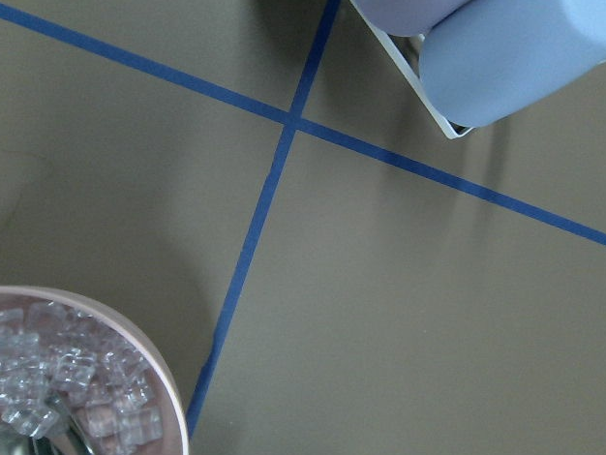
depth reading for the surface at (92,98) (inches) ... 12.9
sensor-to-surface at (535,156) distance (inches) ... 15.2
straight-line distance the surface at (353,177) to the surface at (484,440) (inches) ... 10.4
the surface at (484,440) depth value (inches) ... 15.7
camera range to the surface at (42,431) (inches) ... 11.9
